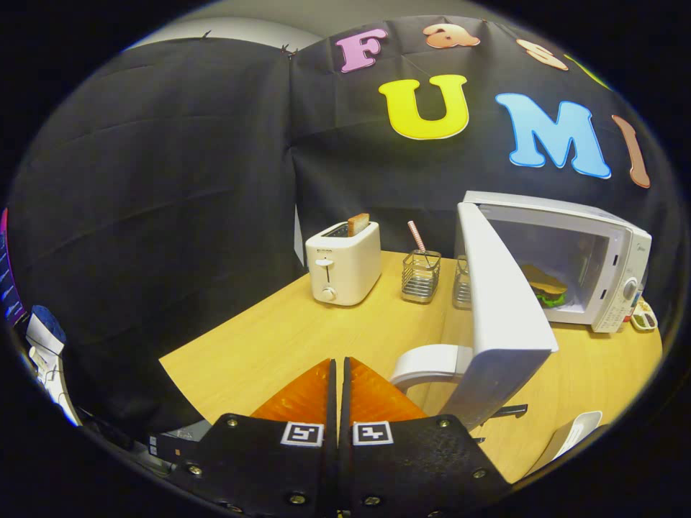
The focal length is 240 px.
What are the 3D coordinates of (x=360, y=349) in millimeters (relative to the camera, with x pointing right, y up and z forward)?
(26, -180, 383)

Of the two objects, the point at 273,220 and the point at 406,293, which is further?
the point at 273,220

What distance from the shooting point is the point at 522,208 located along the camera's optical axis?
27.9 centimetres

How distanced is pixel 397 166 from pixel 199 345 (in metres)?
0.822

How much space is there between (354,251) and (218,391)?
0.386m

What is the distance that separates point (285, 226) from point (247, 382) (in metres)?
0.783

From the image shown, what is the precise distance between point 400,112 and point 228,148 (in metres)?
0.628

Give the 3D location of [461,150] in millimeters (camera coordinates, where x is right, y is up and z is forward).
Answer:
(361, 394, 597)

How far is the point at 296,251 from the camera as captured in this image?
106.8cm

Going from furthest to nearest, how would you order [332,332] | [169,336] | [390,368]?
[169,336], [332,332], [390,368]

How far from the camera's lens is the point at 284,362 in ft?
1.182

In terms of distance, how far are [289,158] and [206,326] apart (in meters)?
0.860

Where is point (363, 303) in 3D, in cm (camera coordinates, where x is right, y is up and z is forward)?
(4.2, -11.6, 53.0)

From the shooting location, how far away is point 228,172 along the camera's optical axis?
0.729 m

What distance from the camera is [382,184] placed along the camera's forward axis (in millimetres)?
791

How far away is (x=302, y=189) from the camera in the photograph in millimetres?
982

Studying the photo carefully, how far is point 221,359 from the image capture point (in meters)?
0.358

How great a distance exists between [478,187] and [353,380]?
0.726 m

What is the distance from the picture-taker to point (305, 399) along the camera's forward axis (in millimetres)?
91

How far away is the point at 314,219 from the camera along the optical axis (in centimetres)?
101.0

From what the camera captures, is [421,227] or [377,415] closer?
[377,415]

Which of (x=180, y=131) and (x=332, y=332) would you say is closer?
(x=332, y=332)

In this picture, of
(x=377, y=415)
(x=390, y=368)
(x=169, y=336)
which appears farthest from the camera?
(x=169, y=336)
